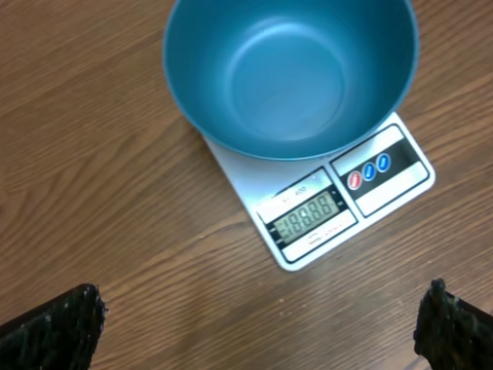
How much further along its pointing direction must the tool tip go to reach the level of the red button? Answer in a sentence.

In the gripper's forward direction, the gap from the tips to the red button measures 0.183 meters.

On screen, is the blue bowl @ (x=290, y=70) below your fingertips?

No.

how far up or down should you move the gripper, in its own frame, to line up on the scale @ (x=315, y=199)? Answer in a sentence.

The up/down offset of the scale @ (x=315, y=199) from the tool axis, in the tool frame, is 0.060 meters down.

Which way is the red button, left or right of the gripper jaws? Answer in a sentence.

Relative to the gripper, the red button is on the right.

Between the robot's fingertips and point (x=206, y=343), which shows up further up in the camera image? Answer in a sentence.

The robot's fingertips are further up in the camera image.

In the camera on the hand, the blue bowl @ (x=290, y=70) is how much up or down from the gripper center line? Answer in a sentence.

In the eye-in-hand camera, the up/down gap between the gripper's aim and the blue bowl is 0.036 meters up.

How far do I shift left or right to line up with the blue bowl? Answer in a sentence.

The TCP must translate sideways to align with the blue bowl, by 0.021 meters to the right.

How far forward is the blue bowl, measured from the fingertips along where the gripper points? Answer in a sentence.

The blue bowl lies ahead of the gripper tips, along the gripper axis, by 0.225 meters.

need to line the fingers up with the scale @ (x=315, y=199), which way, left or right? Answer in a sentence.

Aligning the TCP with the scale requires a shift to the right.

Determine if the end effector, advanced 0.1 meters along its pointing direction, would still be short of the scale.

yes

